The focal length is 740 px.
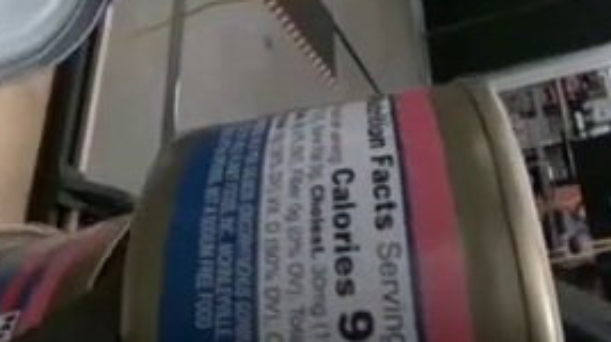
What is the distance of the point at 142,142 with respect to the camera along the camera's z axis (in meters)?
2.393

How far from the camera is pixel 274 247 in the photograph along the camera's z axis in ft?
0.271

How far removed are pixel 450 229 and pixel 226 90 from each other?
2955 mm

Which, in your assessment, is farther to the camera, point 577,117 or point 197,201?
point 577,117

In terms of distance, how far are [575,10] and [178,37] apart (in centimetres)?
364.6

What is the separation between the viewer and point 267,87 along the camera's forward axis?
3.394 m

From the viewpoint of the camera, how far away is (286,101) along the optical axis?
3554mm

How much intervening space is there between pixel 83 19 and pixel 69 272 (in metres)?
0.053

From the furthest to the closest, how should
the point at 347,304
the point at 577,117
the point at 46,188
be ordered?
the point at 577,117 > the point at 46,188 > the point at 347,304

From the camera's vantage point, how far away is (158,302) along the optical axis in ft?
0.268

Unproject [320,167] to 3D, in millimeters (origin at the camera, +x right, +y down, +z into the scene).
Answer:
(2, 0, 89)

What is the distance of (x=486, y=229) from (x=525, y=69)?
5677mm

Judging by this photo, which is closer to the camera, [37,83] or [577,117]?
[37,83]

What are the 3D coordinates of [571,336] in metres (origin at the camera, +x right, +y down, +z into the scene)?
(0.030, 0.019, 0.085)

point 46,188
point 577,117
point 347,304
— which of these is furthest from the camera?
point 577,117

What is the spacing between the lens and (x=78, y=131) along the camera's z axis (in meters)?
0.478

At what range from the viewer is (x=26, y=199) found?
17.62 inches

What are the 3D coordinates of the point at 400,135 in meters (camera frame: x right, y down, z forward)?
(0.011, -0.004, 0.091)

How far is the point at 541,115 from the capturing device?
5.707m

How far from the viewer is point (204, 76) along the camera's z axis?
2.851 meters

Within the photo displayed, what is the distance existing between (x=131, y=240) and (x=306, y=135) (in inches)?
1.01

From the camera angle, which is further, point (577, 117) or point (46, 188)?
point (577, 117)

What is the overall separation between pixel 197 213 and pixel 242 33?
10.615 feet
